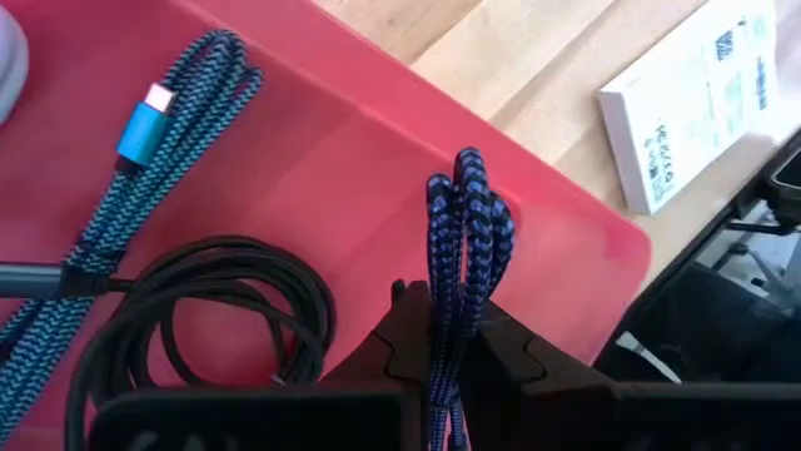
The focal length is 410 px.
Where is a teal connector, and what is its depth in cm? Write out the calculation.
Position in the image: (140, 139)
Edge pixels: (130, 161), (164, 88)
Span in the image = sqrt((164 - 130)^2 + (161 - 88)^2) = 81 px
Actual span: about 2.4 cm
Depth = focal length * actual span / span in the image = 410 * 2.4 / 81 = 12.1 cm
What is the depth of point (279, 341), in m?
0.173
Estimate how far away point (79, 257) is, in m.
0.126
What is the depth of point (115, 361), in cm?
13.3
